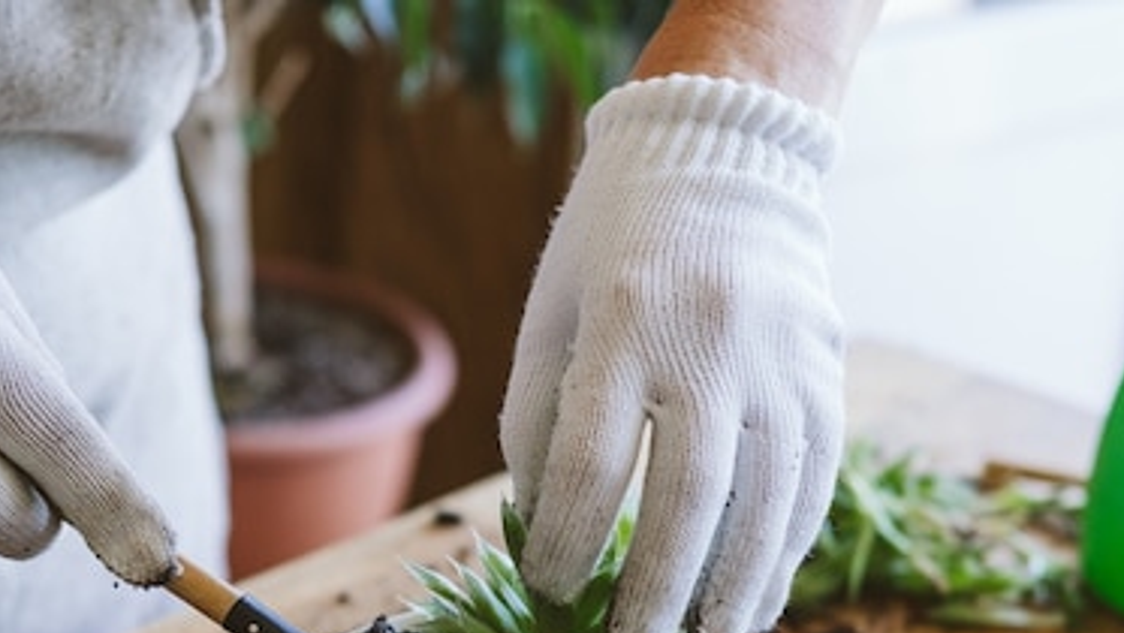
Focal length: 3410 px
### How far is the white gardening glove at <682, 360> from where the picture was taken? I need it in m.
The z-distance from the camera to the white gardening glove at <682, 360> is 1.084 meters.

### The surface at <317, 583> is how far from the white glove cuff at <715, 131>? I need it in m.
The segment joining the white glove cuff at <715, 131> and the surface at <317, 583> has a length of 0.315 meters.

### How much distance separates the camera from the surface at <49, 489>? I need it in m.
Looking through the camera, the surface at <49, 489> is about 1.105 meters away.

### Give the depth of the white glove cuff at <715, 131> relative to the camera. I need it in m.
Along the camera's viewing axis, the white glove cuff at <715, 131> is 1.149 meters out.

